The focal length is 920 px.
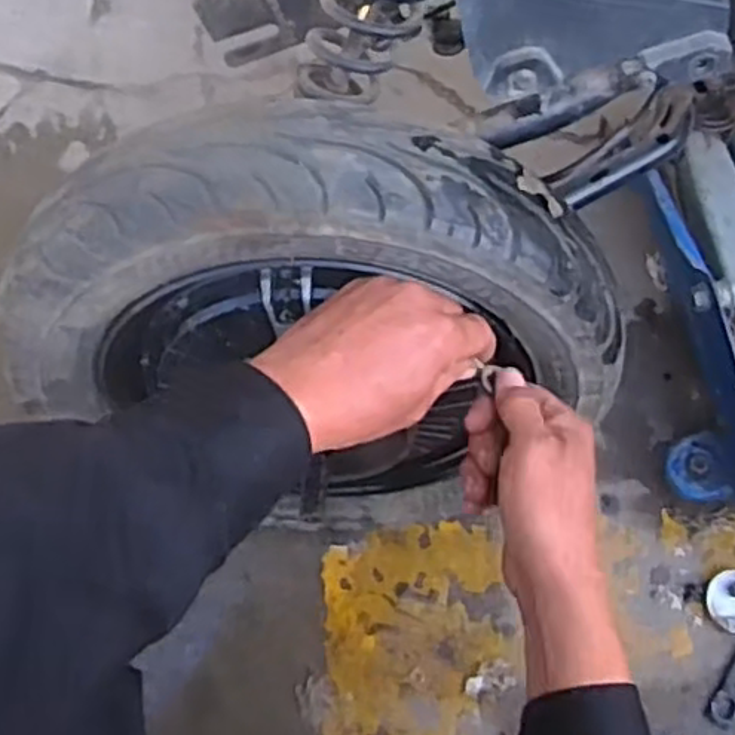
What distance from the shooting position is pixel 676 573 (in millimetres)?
742

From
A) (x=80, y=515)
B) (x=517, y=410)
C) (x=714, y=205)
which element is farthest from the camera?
(x=714, y=205)

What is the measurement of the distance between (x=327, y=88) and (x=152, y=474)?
24.5 centimetres

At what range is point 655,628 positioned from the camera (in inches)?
28.65

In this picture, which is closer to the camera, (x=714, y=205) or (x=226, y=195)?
(x=226, y=195)

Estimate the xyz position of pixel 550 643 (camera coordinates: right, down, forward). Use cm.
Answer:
(9.5, 14.0, 47.5)

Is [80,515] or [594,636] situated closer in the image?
[80,515]

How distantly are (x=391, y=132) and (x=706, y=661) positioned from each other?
50.2cm

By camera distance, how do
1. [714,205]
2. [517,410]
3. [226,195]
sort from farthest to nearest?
1. [714,205]
2. [517,410]
3. [226,195]

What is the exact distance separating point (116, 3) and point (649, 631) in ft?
2.603

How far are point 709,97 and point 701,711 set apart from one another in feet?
1.553

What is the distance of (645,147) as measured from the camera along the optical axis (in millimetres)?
639

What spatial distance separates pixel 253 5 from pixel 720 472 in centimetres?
50.8

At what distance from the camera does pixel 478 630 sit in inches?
29.55

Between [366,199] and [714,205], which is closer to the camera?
[366,199]

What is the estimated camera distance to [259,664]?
77.3 centimetres

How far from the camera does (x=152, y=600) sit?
15.94 inches

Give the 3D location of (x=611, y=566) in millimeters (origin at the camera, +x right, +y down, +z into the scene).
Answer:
(201, 161, 747)

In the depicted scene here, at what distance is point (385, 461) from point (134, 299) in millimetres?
187

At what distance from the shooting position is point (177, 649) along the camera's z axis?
816 millimetres

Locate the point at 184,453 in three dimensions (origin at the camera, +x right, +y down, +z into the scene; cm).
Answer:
(-7.5, 3.5, 41.4)

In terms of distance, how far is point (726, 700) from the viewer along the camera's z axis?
0.706 metres

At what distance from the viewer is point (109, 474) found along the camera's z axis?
400 mm
